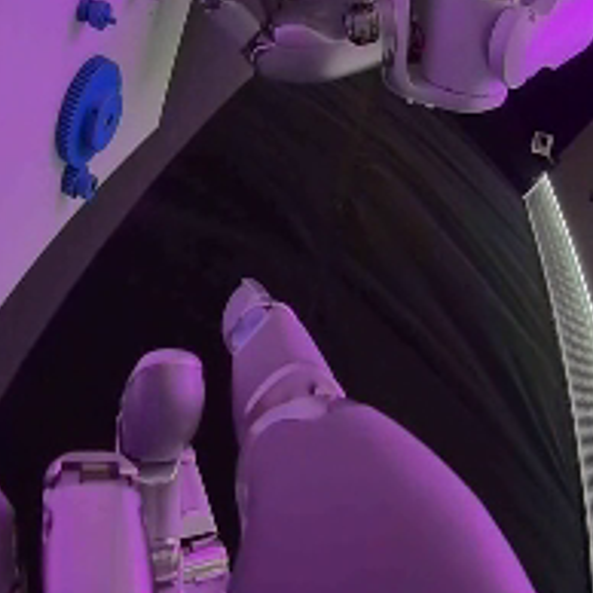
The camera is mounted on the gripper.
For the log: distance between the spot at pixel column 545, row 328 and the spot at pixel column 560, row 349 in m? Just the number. 0.14
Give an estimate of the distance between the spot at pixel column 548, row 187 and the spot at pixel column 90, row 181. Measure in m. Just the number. 3.31
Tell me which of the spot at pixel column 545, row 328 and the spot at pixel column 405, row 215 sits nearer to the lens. spot at pixel column 405, row 215
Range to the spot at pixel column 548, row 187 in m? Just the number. 2.83
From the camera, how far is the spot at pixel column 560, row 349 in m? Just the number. 1.84
